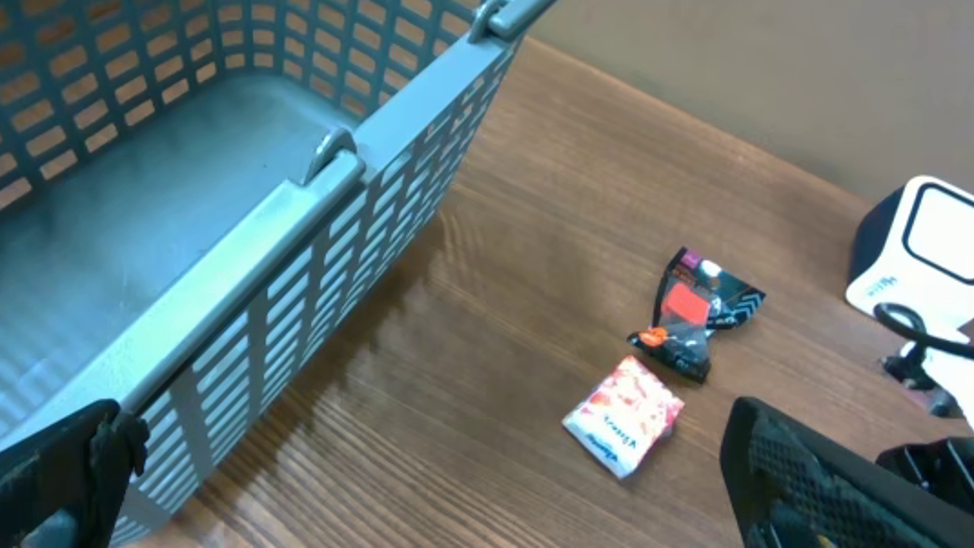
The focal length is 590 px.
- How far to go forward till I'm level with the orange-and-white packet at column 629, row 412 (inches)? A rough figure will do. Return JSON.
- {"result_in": 9}
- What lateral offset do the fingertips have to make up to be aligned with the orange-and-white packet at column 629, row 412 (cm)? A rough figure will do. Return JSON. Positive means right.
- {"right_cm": 14}
